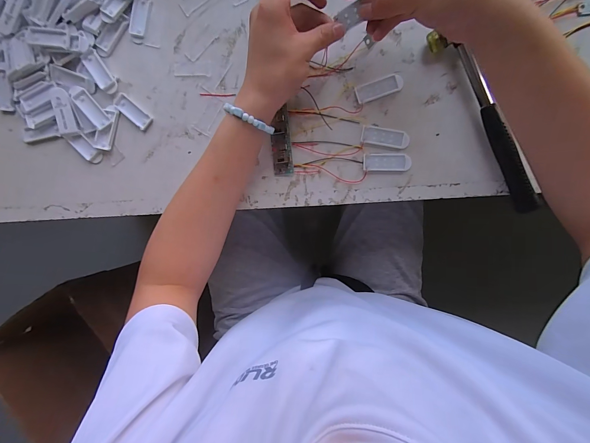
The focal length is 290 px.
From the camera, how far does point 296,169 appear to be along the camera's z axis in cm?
36.3

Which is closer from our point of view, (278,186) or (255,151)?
(255,151)

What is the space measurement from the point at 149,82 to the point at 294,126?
19.8 cm

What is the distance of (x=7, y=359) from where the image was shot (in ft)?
2.43

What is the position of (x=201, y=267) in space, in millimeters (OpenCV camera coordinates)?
(-106, 52, 328)

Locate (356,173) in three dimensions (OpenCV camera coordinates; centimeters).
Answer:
(7.6, -6.0, 35.9)

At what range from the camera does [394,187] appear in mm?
358

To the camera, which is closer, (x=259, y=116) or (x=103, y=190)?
(x=259, y=116)

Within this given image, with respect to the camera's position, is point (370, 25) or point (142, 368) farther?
point (370, 25)

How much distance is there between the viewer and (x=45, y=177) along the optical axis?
0.39 meters

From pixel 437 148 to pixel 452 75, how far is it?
89 millimetres

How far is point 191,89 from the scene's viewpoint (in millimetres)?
368

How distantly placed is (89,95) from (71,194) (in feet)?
0.44

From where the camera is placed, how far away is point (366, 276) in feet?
1.70

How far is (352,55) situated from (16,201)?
19.34 inches

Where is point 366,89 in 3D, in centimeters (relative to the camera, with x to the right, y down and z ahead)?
(8.8, -16.0, 35.0)

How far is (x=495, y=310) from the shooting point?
585 mm

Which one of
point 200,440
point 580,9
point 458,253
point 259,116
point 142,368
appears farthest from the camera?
point 458,253

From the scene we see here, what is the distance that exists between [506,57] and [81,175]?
495mm

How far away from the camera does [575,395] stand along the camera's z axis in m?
0.18

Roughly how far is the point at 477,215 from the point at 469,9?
496 millimetres

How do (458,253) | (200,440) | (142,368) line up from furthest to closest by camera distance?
(458,253) > (142,368) > (200,440)

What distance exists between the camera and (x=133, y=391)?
21.6cm
